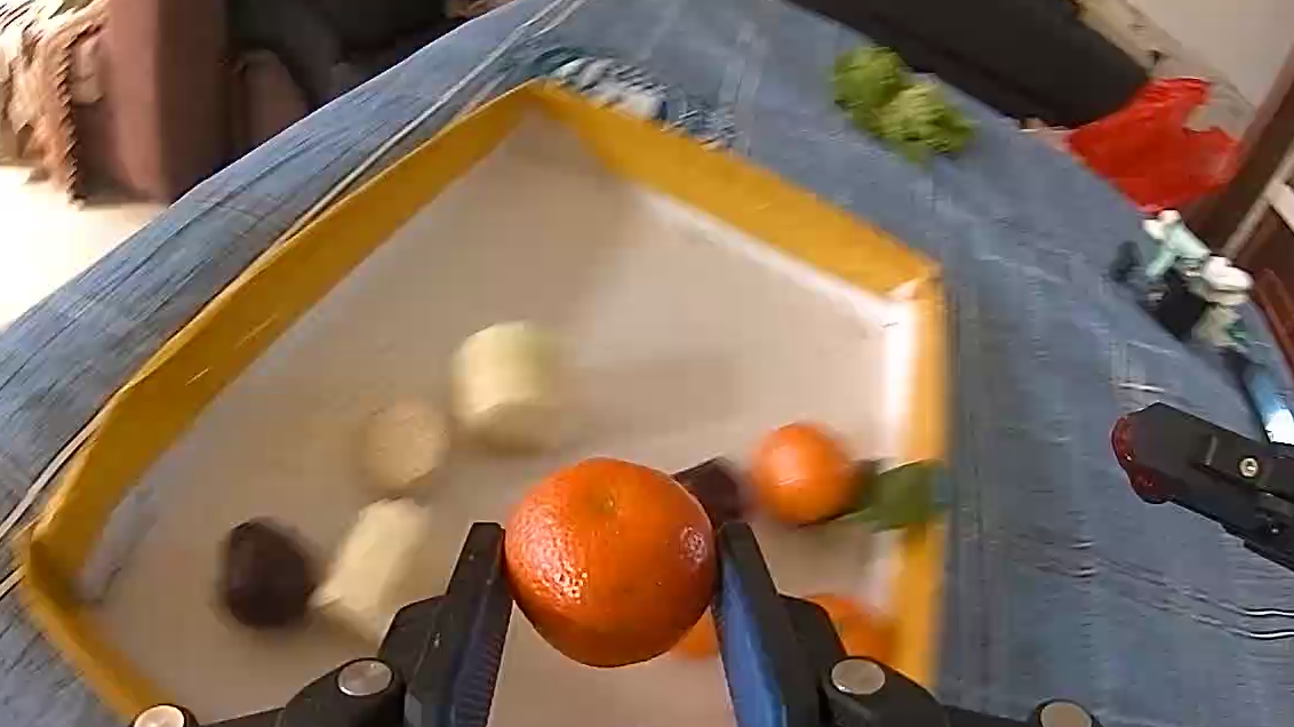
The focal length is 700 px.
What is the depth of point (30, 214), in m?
1.179
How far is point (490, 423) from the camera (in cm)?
21.5
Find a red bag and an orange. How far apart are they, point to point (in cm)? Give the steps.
Red bag: at (1144, 149), depth ~ 101.5 cm
Orange: at (612, 551), depth ~ 10.1 cm
Gap across the image ~ 110.6 cm
Depth gap = 101.5 - 10.1 = 91.4 cm
Total distance = sqrt(gap across the image**2 + depth gap**2) = sqrt(110.6**2 + 91.4**2) = 143.5 cm
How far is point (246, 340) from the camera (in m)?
0.207
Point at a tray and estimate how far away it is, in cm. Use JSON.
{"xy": [713, 304], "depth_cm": 31.7}
